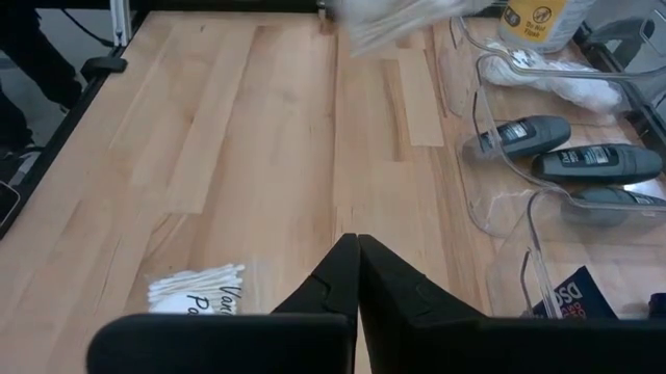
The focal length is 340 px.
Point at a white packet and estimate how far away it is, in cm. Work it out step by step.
Pixel: (198, 289)
Endpoints: (149, 288), (241, 289)
Size in pixels = √((241 − 149)² + (289 − 288)²) = 92 px
Actual size ≈ 8.0 cm
Depth = focal length × actual size ÷ size in pixels = 340 × 8.0 ÷ 92 = 29.6 cm
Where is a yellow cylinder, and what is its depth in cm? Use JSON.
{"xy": [533, 21], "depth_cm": 49.5}
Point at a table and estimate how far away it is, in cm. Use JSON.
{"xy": [239, 145], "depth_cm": 40.9}
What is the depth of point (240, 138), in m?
0.416
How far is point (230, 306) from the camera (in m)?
0.280
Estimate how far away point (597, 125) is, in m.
0.433
